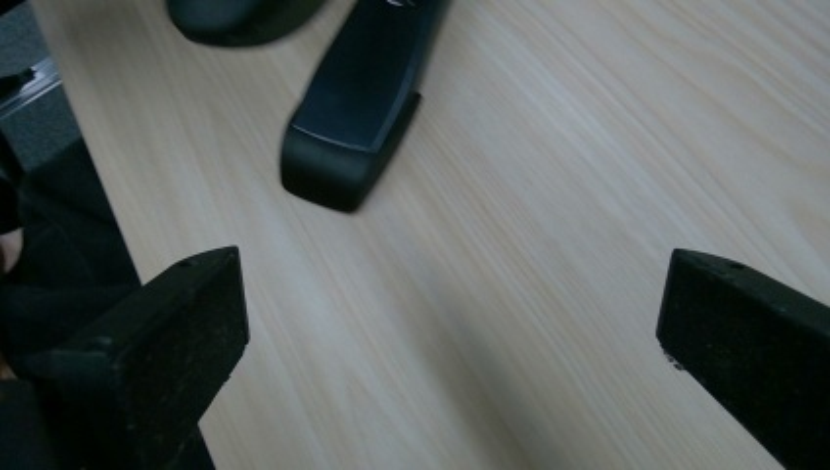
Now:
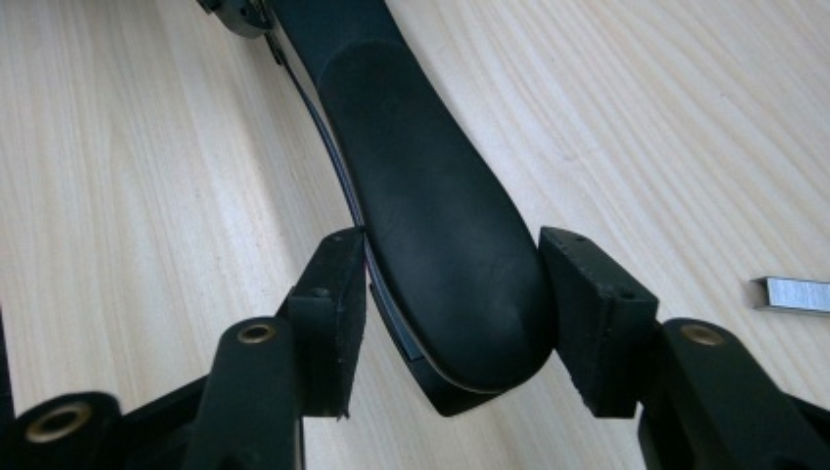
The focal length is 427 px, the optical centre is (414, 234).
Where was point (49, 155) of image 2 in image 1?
[159, 151]
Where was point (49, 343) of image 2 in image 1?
hidden
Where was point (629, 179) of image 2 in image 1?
[786, 43]
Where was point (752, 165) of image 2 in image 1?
out of view
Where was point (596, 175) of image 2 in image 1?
[744, 48]
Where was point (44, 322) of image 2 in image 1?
hidden
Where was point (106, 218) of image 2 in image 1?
[228, 199]
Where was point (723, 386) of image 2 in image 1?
on the gripper
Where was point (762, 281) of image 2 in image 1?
out of view
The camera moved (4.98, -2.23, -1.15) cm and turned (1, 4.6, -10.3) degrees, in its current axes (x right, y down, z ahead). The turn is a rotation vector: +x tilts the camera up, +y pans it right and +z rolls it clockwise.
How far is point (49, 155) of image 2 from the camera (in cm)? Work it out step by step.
Match in image 1: (159, 151)
Lens distortion: small
With the camera's turn undone = (159, 151) rotated by (-1, -4.6, 10.3) degrees = (131, 105)
Disparity in x = 131 − 49 = 82 px
Pixels from centre = 131 − 414 = -283 px
Depth = (focal length × move right − pixels from centre × move ahead) ÷ disparity = (427 × 4.98 − (-283) × (-1.15)) ÷ 82 = (2126.46 − 325.45) ÷ 82 = 1801.01 ÷ 82 = 22.0 cm
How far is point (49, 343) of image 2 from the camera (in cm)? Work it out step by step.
Match in image 1: hidden, so can't triangulate
Estimated depth ≈ 18.9 cm
